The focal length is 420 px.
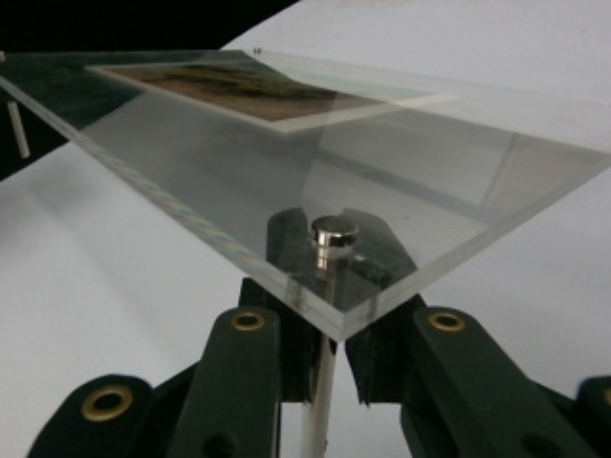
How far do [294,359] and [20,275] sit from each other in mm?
237

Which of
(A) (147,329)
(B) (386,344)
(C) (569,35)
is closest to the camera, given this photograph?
(B) (386,344)

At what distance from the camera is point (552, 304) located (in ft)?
0.511

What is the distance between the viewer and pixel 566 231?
178 millimetres

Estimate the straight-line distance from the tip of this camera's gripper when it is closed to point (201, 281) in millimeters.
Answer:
109

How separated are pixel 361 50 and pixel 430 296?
0.266 meters

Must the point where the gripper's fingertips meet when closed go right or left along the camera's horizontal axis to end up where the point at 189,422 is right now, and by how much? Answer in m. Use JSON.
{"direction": "left", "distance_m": 0.017}

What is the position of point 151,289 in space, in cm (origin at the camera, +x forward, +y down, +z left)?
(20.9, 3.1, 7.9)

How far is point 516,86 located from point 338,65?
0.462 ft

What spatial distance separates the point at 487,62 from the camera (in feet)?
0.972

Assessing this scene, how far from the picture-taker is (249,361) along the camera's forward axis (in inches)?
2.39

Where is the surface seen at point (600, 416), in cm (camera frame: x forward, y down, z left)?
(5.5, 2.4, -3.8)

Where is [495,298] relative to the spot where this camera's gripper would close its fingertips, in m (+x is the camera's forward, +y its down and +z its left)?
(0.050, 0.018, -0.070)

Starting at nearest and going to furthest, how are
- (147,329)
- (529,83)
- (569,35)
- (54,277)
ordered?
(147,329) < (54,277) < (529,83) < (569,35)

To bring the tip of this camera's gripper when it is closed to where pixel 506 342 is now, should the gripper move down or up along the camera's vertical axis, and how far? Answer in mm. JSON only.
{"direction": "down", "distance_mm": 32}

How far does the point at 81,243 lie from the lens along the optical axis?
25.3 centimetres

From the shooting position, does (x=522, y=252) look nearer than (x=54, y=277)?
Yes

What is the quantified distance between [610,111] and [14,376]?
326 mm

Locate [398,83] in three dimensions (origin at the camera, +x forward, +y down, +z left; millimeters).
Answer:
(303, -106, -67)

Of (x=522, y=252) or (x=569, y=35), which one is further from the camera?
(x=569, y=35)

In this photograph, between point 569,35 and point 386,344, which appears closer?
point 386,344

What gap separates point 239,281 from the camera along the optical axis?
0.199 metres

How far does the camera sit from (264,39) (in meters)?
0.449

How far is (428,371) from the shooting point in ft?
0.211

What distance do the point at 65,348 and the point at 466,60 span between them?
315mm

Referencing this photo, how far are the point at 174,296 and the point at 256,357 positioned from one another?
0.152 m

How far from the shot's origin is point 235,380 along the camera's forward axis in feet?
0.185
